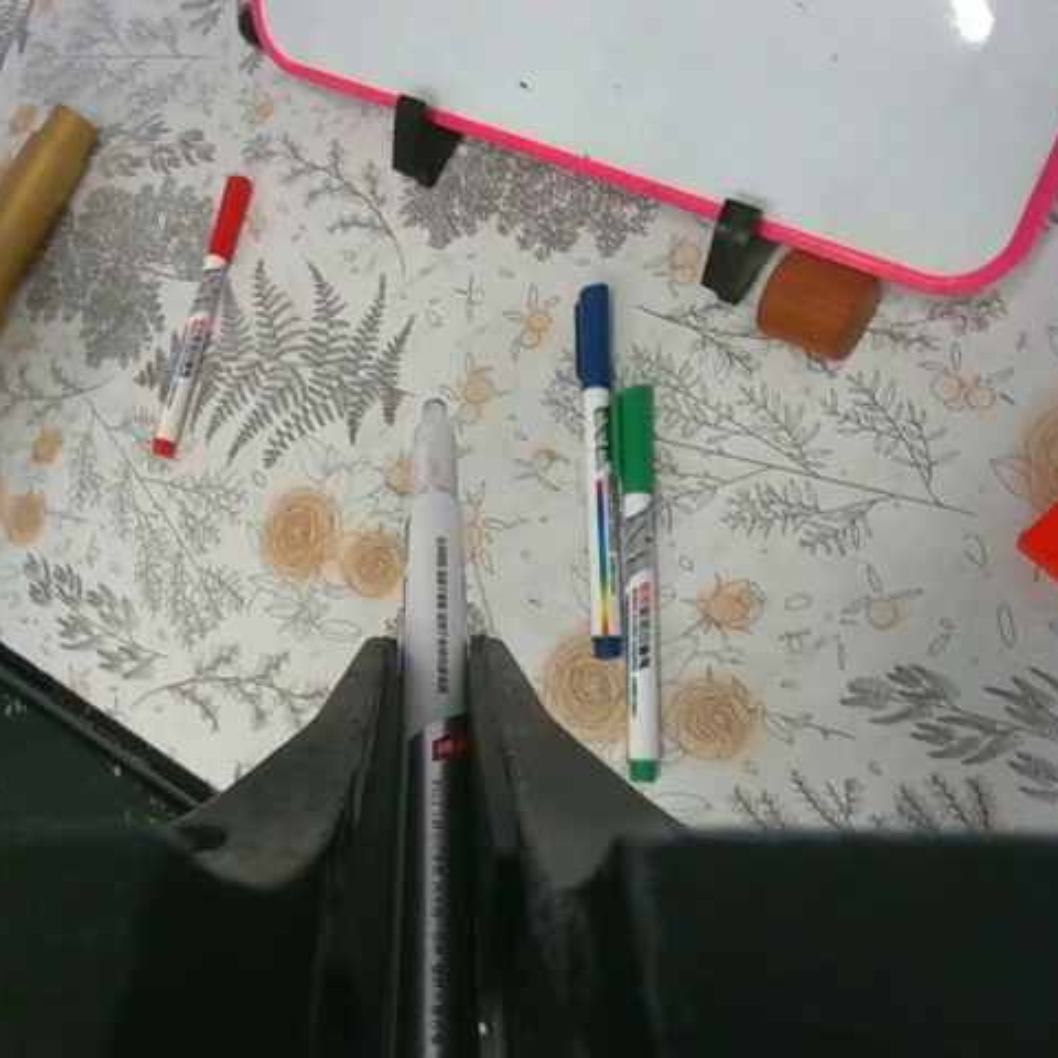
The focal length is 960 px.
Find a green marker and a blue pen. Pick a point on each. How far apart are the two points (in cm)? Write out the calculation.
Green marker: at (629, 417), depth: about 34.5 cm
Blue pen: at (591, 307), depth: about 36.1 cm
Difference in the image plane: about 4.5 cm
Depth difference = 36.1 - 34.5 = 1.6 cm
Total distance = sqrt(difference in the image plane^2 + depth difference^2) = sqrt(4.5^2 + 1.6^2) = 4.8 cm
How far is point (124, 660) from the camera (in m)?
0.444
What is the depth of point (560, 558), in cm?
35.7
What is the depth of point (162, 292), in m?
0.484
